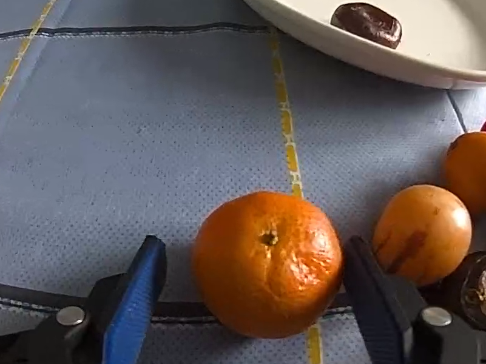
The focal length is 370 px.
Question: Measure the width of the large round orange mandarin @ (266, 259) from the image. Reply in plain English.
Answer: I'd say 1.7 in.

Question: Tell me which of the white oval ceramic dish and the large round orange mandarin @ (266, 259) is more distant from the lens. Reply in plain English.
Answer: I think the white oval ceramic dish.

